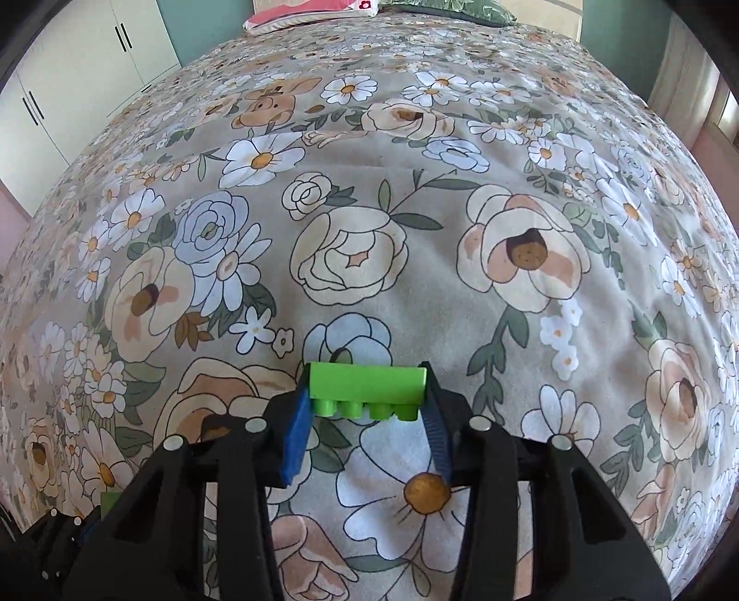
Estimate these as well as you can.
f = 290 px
Query: How far does the spot at column 168, row 273 lie from the point of view of this shot?
Result: 6.3 in from the camera.
Query: Camera-wise, the spot at column 164, row 181 or the green building brick at pixel column 366, row 381, which is closer?
Result: Going with the green building brick at pixel column 366, row 381.
Query: Roughly how far is the green building brick at pixel column 366, row 381 from the spot at column 164, row 181 in the actual scene?
Result: About 10.8 in apart.
Query: How much is the distance from the spot at column 168, row 273 to the spot at column 457, row 370?
Result: Straight line: 7.4 in.
Query: As seen in the photo, which lies farther from the camera: the spot at column 178, row 159 or the spot at column 463, row 256?
Result: I'd go with the spot at column 178, row 159.
